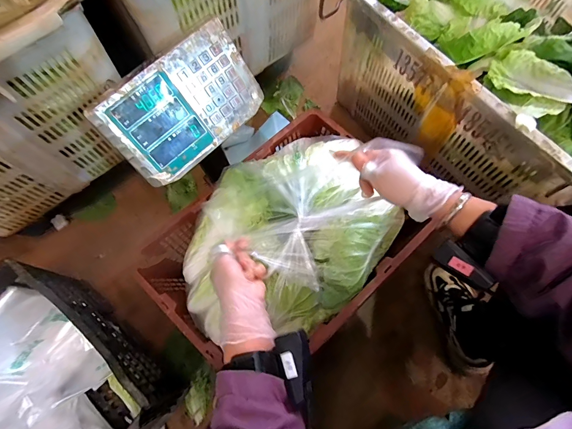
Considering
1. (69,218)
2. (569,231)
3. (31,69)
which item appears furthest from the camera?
(69,218)

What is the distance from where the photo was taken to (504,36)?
2.108 ft

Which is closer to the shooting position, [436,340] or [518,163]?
[518,163]

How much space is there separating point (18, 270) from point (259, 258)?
46.1 centimetres

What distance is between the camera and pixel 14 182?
1.890 feet

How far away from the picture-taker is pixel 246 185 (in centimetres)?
53.4

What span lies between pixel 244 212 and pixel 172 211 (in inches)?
17.07

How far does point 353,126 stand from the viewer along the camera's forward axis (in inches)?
36.14

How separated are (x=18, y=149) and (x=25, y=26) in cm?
21.6

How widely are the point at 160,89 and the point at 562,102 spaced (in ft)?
2.182

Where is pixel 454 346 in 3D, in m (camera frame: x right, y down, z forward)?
(0.345, 0.273, 0.677)

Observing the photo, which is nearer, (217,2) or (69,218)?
(217,2)

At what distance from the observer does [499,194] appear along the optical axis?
25.16 inches

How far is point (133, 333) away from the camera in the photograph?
0.765 m

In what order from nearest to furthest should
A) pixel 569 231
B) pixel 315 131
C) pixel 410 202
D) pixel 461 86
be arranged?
pixel 569 231 < pixel 410 202 < pixel 461 86 < pixel 315 131

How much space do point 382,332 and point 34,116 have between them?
785 millimetres

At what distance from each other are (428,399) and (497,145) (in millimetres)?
521

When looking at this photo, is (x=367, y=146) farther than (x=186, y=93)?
No

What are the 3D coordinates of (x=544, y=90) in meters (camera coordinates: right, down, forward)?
(0.461, -0.221, 0.602)

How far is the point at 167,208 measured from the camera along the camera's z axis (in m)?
0.874

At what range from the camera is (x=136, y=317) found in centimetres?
77.7

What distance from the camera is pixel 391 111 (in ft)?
2.471

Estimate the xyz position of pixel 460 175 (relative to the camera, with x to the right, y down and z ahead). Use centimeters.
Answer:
(35.8, -8.0, 68.2)
